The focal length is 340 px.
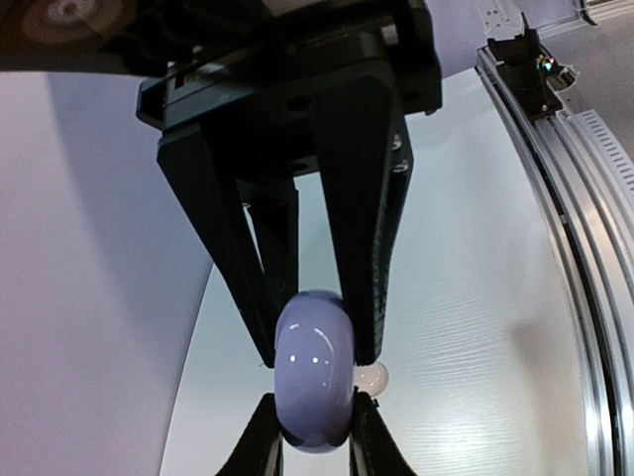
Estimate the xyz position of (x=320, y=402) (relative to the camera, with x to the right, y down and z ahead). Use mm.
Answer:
(1, 41, 75)

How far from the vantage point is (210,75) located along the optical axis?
0.088 m

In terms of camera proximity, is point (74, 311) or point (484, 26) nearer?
point (484, 26)

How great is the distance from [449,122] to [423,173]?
13.2cm

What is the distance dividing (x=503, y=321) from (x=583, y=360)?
0.364ft

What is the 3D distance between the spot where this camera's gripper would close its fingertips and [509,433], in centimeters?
31.6

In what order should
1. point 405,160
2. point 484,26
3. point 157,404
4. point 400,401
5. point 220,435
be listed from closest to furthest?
1. point 405,160
2. point 400,401
3. point 484,26
4. point 220,435
5. point 157,404

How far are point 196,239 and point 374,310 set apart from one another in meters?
0.778

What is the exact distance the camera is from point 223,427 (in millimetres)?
497

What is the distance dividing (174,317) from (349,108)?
28.32 inches

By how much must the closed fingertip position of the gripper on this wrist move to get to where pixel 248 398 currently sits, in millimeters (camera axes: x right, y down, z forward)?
(-110, 220, 414)

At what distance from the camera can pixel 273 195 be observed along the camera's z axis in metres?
0.122

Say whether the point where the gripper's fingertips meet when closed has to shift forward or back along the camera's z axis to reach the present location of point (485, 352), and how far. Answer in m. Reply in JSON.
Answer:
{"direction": "forward", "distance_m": 0.249}

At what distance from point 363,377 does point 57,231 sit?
0.587 metres

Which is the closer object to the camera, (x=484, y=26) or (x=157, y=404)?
(x=484, y=26)

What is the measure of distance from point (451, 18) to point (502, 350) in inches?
27.04

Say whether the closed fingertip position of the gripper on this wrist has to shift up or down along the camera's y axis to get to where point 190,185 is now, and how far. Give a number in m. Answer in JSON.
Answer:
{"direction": "up", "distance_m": 0.066}

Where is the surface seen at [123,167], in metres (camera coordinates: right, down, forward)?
(-0.433, -0.149, 0.672)

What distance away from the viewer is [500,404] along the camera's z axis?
0.297 metres

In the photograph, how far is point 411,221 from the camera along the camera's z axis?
0.520 metres

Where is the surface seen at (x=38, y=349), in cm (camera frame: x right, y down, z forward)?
(-47.2, 19.9, 41.8)

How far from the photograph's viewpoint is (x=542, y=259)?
355 mm

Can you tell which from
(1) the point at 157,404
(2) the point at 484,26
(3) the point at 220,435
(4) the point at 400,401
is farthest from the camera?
(1) the point at 157,404

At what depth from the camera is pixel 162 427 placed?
1.849ft

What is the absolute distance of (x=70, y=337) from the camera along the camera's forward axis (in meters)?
0.478

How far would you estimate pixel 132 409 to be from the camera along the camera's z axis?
52.7 cm
